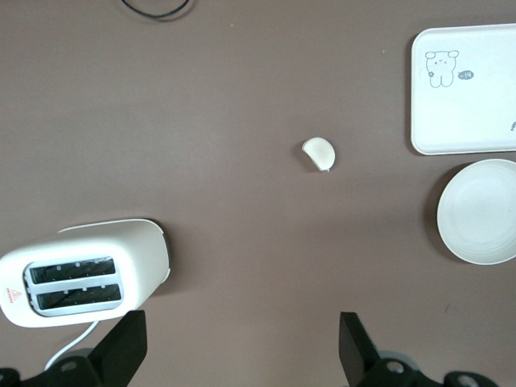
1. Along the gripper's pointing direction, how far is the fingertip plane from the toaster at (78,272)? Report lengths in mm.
341 mm from the fingertips.
